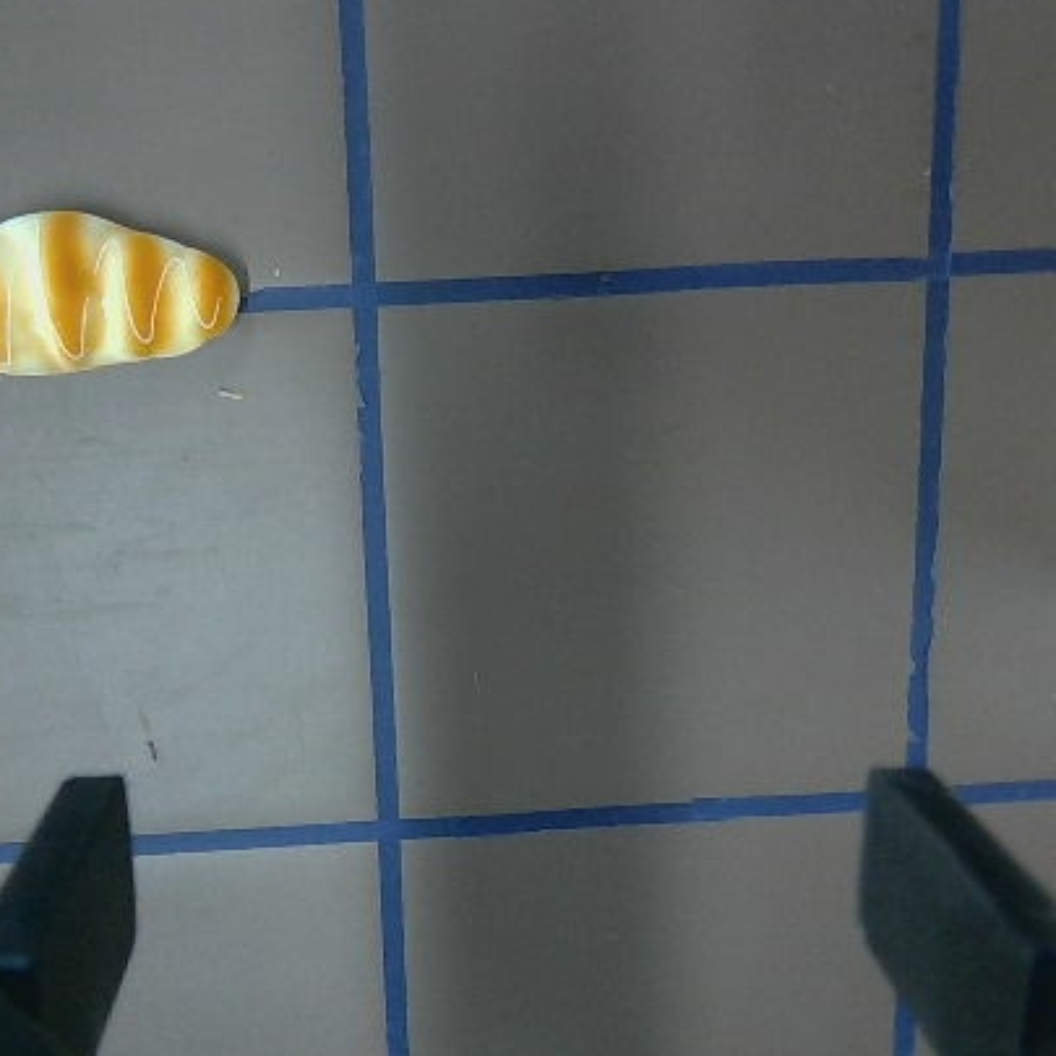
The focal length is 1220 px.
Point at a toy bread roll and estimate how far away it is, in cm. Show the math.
Pixel: (63, 290)
Endpoints: (53, 213), (72, 371)
Size in pixels = sqrt((72 - 53)^2 + (371 - 213)^2) = 159 px
Physical size ≈ 6.0 cm
Depth = focal length * physical size / size in pixels = 1220 * 6.0 / 159 = 46.0 cm
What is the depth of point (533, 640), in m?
0.531
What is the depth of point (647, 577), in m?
0.527
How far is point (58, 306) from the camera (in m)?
0.463
